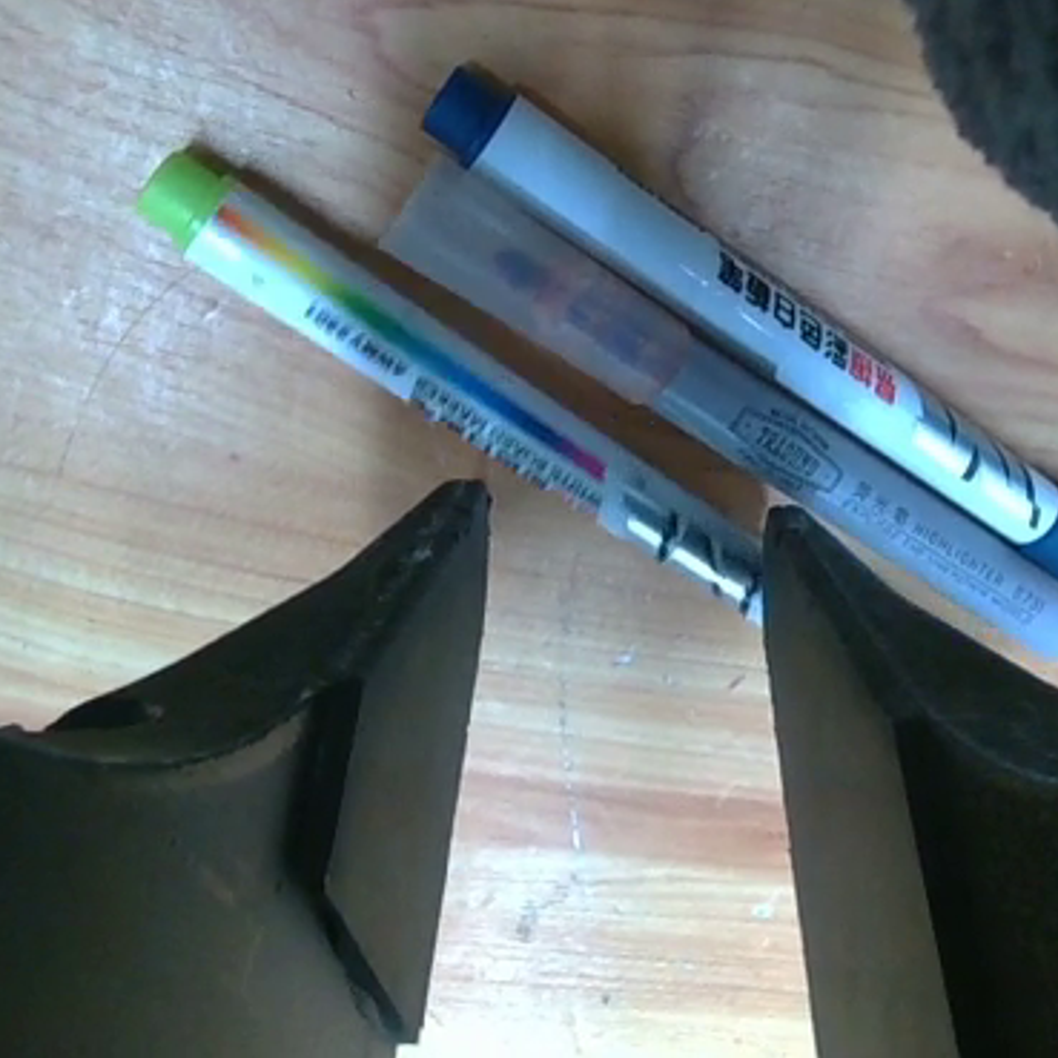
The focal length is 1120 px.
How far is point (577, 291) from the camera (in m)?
0.140
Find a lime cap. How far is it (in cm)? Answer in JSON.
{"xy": [184, 190], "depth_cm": 13.0}
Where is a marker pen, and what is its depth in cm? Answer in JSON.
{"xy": [457, 230], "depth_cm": 13.6}
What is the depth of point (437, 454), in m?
0.151
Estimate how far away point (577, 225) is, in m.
0.135
